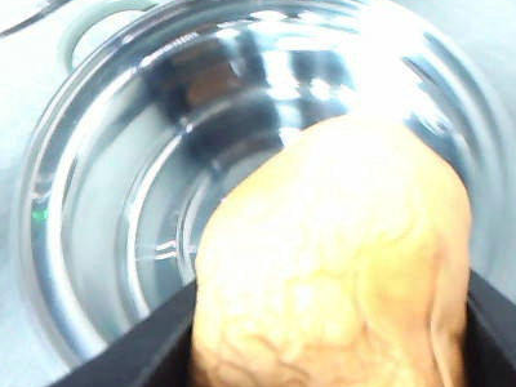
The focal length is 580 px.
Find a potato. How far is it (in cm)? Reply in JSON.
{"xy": [333, 288], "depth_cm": 8.5}
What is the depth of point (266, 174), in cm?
10.1
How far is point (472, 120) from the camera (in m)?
0.290
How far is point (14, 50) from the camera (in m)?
0.485
